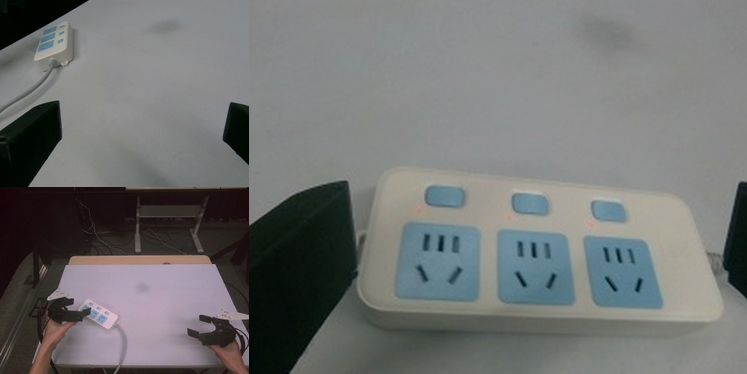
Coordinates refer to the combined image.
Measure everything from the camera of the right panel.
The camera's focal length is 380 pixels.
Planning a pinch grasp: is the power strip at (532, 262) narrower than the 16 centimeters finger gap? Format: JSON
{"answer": true}
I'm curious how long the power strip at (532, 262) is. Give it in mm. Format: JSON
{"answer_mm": 165}
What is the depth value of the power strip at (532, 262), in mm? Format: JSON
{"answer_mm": 174}
